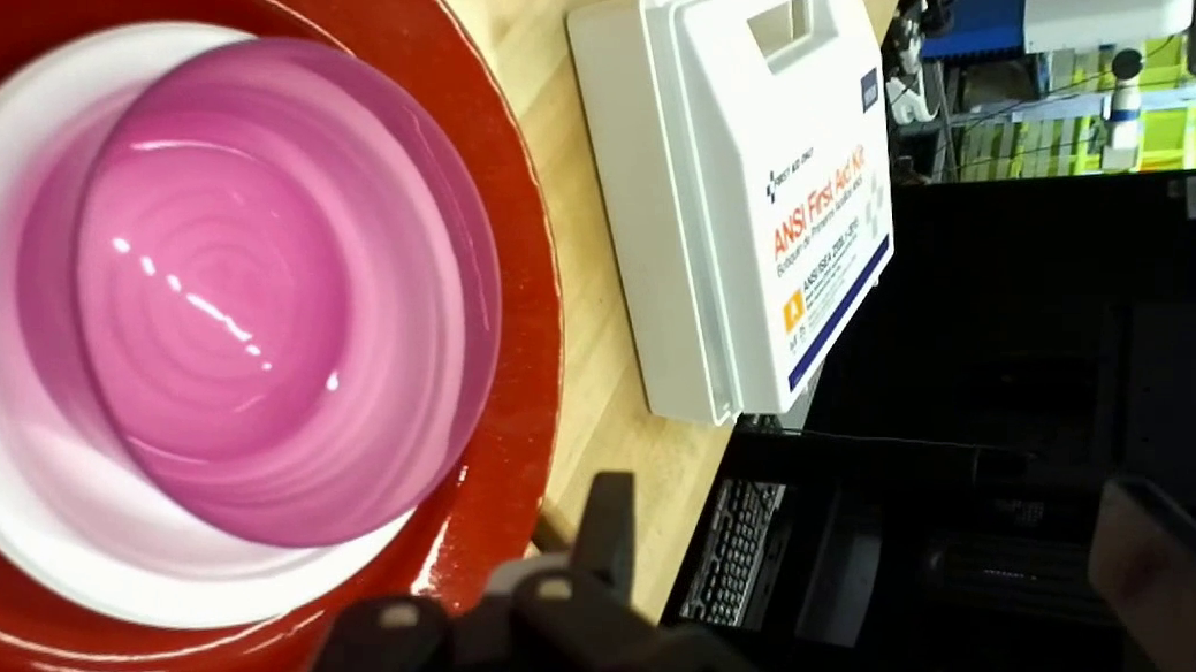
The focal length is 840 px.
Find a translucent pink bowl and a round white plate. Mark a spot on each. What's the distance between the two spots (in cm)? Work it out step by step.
Translucent pink bowl: at (265, 331), depth ≈ 24.1 cm
Round white plate: at (137, 562), depth ≈ 19.8 cm
Difference in the image plane ≈ 5.9 cm
Depth difference = 24.1 - 19.8 = 4.3 cm
Total distance = sqrt(difference in the image plane^2 + depth difference^2) = sqrt(5.9^2 + 4.3^2) = 7.3 cm
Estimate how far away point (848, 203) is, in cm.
50.5
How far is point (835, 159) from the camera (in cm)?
47.6
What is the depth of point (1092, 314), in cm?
106.5
